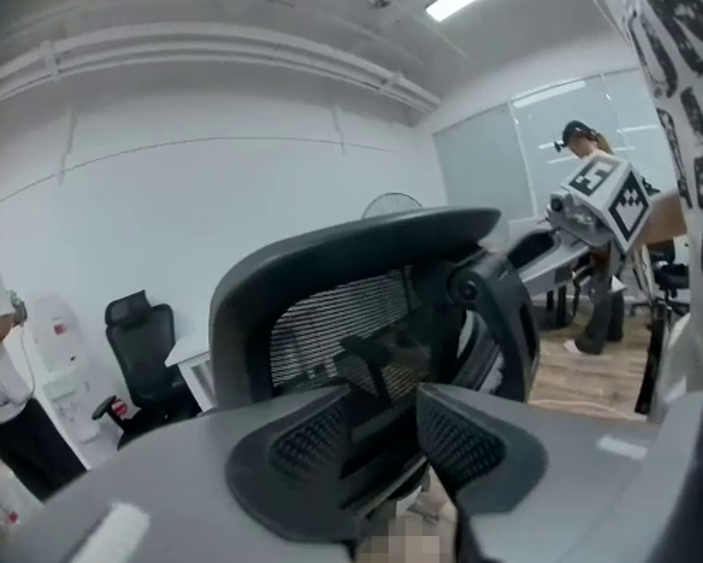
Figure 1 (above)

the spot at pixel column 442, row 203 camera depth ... 2.7 meters
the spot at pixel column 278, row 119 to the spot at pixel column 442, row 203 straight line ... 2.3 meters
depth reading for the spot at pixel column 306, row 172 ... 1.9 meters
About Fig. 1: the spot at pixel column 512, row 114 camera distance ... 1.7 meters
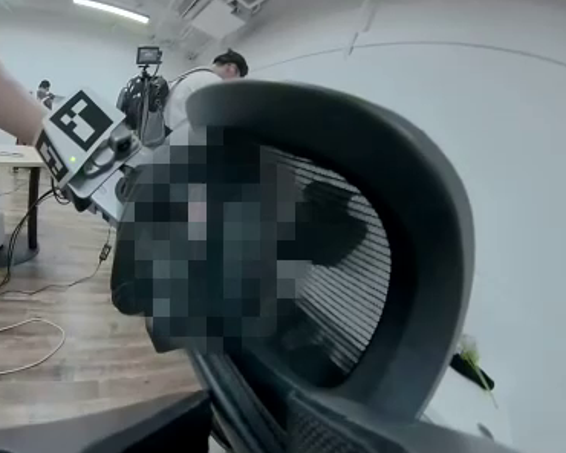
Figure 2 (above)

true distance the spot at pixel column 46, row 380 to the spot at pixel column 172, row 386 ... 0.6 meters
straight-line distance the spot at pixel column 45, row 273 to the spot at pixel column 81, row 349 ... 0.8 meters
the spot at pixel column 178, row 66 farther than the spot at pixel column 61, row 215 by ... 2.2 meters
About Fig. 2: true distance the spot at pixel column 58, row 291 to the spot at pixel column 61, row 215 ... 1.4 meters
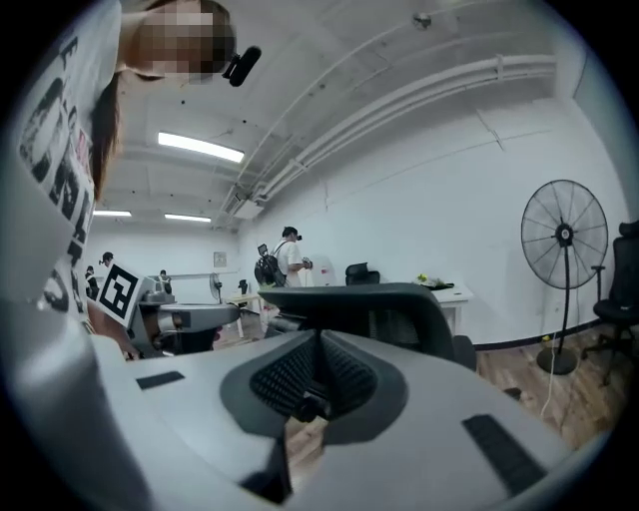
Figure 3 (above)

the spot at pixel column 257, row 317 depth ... 3.5 meters
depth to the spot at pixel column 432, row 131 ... 1.3 meters
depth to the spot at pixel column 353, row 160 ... 2.1 meters
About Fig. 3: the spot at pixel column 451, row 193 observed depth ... 1.2 meters
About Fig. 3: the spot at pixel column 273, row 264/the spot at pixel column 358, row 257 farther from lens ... The spot at pixel column 358, row 257
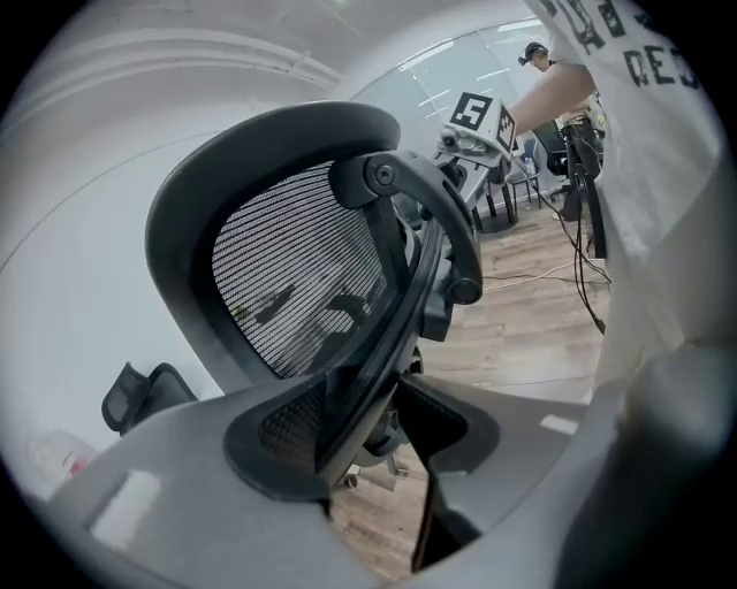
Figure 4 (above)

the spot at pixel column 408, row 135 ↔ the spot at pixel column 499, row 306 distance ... 2.6 meters
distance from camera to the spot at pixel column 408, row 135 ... 2.0 meters
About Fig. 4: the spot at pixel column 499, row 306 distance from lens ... 1.0 meters
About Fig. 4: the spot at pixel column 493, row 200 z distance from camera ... 1.9 meters
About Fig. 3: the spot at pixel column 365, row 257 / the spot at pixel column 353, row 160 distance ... 1.5 meters
